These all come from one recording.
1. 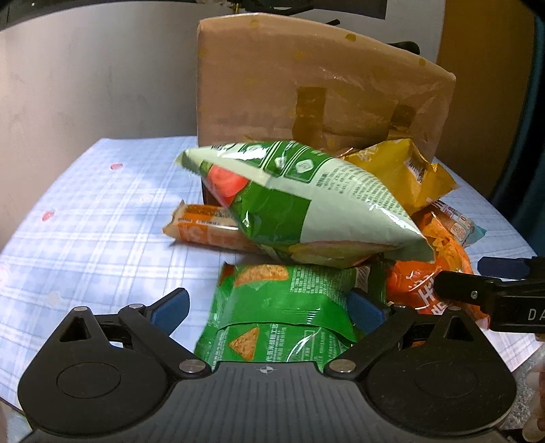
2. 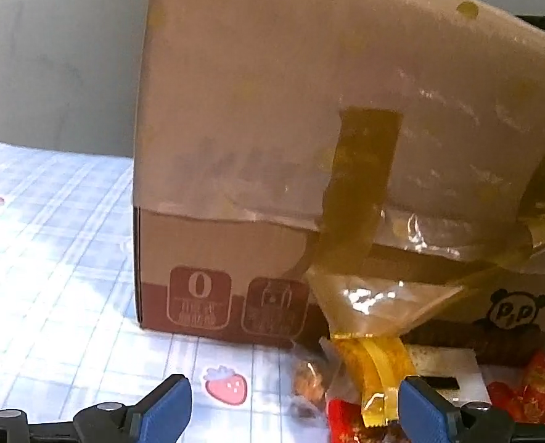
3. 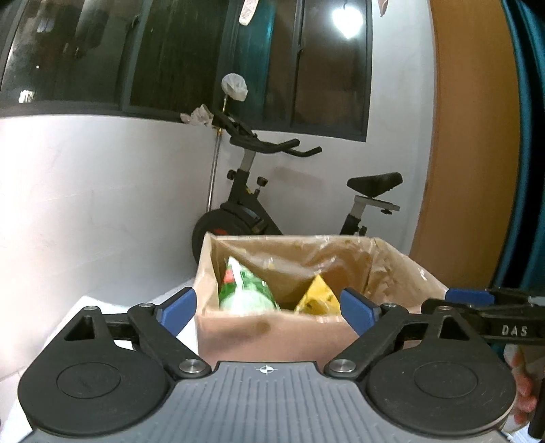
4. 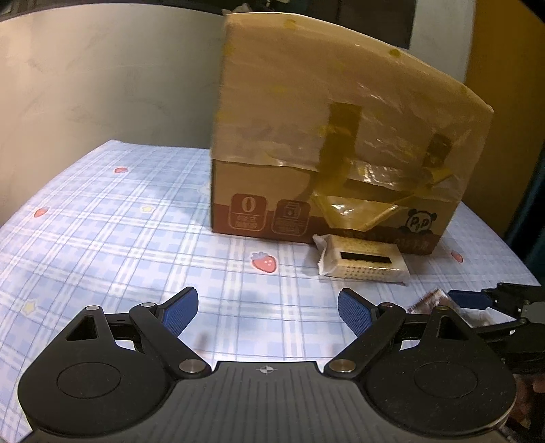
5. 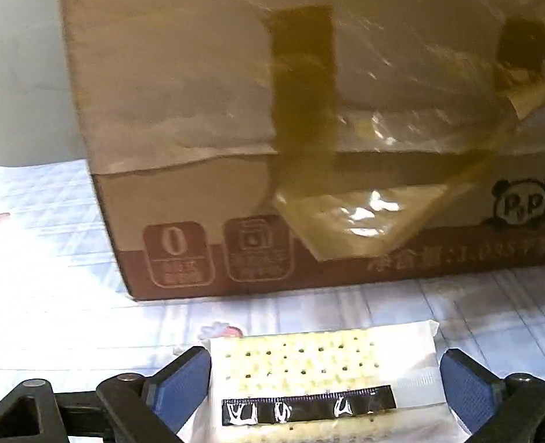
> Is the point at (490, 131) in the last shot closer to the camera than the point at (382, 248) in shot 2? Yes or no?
yes
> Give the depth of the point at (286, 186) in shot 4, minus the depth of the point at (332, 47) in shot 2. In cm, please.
5.7 centimetres
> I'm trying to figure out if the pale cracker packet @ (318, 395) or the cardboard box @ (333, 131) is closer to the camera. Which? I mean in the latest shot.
the pale cracker packet
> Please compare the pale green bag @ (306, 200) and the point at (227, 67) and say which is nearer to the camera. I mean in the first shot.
the pale green bag @ (306, 200)
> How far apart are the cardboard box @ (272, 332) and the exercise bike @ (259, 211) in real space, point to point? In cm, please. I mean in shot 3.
144.2 centimetres
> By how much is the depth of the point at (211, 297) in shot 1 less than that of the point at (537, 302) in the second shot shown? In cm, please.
4.1 centimetres
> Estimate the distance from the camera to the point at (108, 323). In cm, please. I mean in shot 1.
8.3 centimetres
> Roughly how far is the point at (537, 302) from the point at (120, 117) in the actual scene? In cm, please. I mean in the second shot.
125.3 centimetres
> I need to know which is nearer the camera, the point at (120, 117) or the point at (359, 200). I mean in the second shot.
the point at (359, 200)
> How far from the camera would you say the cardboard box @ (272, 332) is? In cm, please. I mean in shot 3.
19.9 centimetres
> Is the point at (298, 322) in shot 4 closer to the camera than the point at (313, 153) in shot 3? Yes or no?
yes
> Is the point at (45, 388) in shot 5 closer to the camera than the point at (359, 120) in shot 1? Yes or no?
yes
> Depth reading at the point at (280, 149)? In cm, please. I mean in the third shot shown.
109.6 centimetres
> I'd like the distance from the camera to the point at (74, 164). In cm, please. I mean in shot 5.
49.3 centimetres
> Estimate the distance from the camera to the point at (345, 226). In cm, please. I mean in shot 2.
23.3 centimetres
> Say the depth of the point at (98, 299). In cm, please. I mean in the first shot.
19.7 centimetres
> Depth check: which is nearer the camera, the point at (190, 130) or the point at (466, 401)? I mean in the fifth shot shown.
the point at (466, 401)
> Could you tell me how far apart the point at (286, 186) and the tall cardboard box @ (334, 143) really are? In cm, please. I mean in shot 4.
6.2 centimetres
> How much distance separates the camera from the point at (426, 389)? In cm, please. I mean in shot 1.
4.5 centimetres
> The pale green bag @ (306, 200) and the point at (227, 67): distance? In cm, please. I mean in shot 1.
15.6 centimetres
